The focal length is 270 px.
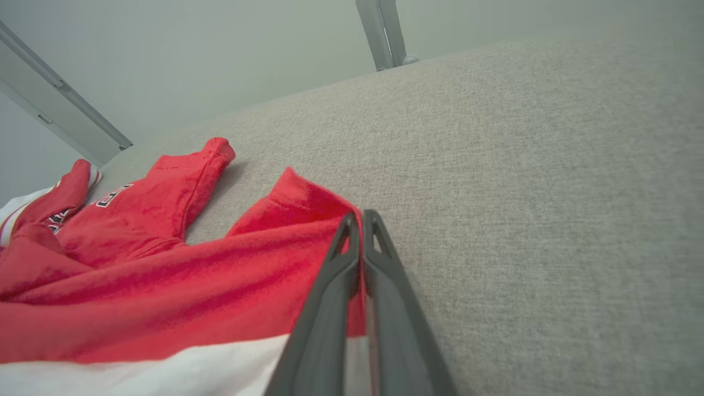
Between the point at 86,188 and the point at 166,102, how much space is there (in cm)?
56.4

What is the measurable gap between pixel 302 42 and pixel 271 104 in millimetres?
340

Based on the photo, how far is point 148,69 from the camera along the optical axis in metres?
0.74

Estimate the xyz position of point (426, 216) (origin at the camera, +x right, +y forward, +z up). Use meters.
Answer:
(0.039, 0.142, -0.011)

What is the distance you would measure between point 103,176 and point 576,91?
0.58m

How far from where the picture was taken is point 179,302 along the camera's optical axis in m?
0.13

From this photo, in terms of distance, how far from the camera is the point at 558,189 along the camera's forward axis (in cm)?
12.7

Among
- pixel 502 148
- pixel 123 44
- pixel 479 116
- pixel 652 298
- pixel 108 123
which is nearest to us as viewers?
pixel 652 298

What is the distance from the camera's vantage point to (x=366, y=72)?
2.059 feet

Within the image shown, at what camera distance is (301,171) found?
8.18 inches

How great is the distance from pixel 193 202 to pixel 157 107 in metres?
0.85

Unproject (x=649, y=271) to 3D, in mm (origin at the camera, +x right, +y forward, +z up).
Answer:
(108, 95, -27)

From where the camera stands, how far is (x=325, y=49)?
0.61m

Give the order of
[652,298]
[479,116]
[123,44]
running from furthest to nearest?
1. [123,44]
2. [479,116]
3. [652,298]

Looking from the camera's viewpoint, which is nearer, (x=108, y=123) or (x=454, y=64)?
(x=454, y=64)

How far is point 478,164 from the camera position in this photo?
0.15 m

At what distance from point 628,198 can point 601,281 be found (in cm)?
4.3

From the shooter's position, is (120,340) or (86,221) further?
(86,221)

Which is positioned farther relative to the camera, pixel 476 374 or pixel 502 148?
pixel 502 148

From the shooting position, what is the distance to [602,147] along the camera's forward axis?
13.3cm

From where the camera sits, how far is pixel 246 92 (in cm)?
73.5

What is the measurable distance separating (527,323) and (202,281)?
148 millimetres

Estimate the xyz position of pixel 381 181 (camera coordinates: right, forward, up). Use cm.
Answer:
(1.9, 17.1, 1.0)
